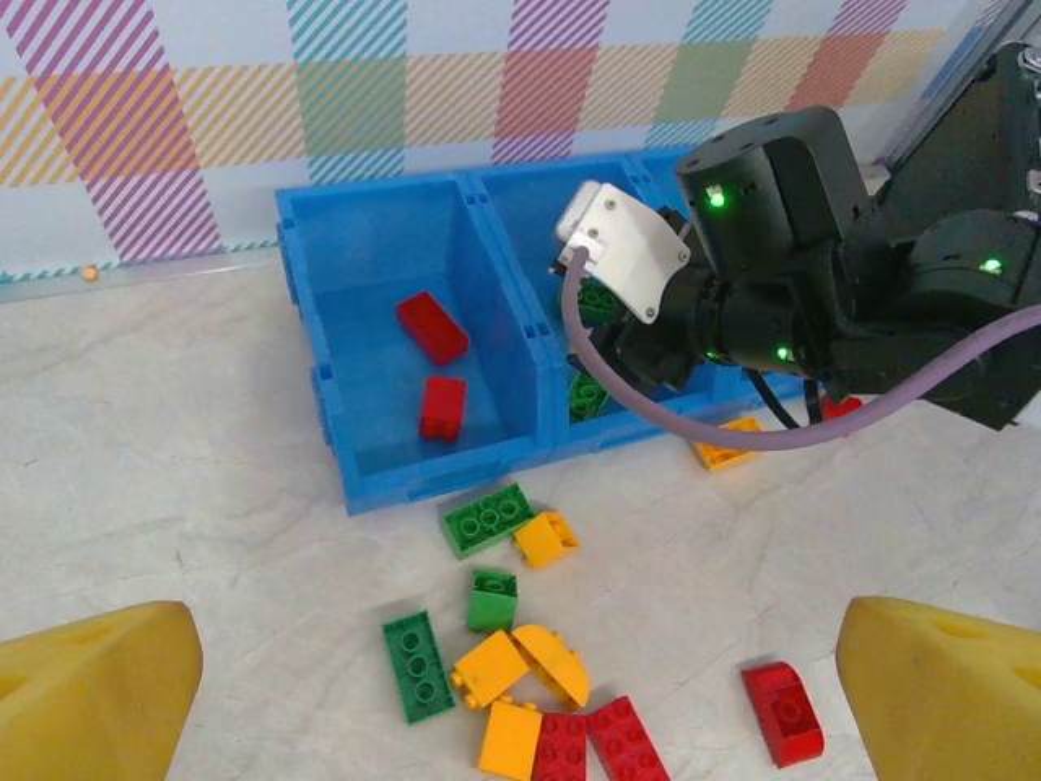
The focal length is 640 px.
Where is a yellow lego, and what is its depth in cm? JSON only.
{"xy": [544, 537], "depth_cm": 46.4}
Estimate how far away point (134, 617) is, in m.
0.083
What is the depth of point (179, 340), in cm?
53.0
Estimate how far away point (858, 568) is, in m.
0.519
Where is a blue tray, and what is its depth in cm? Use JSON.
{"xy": [464, 236], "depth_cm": 52.6}
